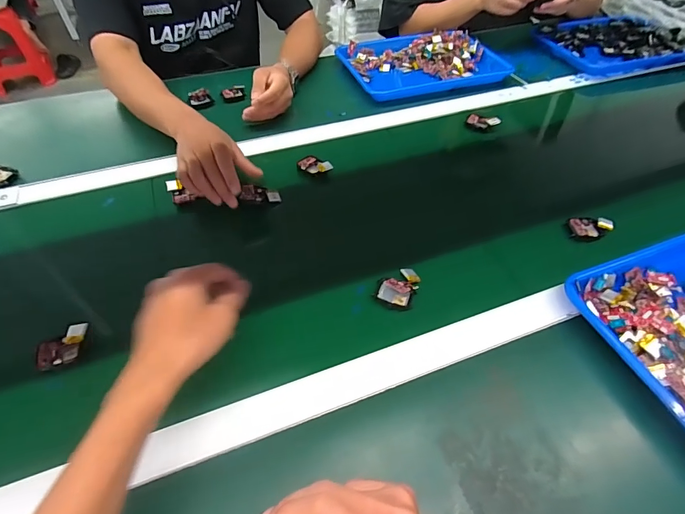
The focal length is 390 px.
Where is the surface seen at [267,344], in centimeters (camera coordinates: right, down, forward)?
(-9.8, 11.4, 50.6)

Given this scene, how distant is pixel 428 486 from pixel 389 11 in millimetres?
1077

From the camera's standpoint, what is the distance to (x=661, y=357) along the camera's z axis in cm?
38.9

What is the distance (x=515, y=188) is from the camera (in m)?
1.525

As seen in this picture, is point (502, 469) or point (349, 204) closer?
point (502, 469)

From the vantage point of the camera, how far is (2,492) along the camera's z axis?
1.126ft

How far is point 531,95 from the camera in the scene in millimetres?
788

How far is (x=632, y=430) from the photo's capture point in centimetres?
37.5

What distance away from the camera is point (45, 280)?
662mm

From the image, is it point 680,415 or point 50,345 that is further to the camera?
point 50,345

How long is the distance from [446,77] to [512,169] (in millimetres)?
845

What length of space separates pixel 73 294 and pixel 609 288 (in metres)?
0.834

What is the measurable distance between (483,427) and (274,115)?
0.580m

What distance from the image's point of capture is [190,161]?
1.743 feet

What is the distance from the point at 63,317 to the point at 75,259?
123 millimetres

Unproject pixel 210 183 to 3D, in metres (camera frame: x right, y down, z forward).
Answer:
(-0.181, -0.102, 0.531)

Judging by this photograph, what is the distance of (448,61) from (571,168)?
0.982m

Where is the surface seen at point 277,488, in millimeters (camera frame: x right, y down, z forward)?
(-61, 213, 356)

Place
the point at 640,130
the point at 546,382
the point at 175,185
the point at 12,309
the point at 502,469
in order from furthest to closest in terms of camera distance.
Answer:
the point at 640,130
the point at 12,309
the point at 175,185
the point at 546,382
the point at 502,469

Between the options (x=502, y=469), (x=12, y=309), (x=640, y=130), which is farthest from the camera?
(x=640, y=130)

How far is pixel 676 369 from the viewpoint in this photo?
377 millimetres

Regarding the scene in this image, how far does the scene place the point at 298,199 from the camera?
0.718 meters

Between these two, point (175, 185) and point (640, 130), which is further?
point (640, 130)
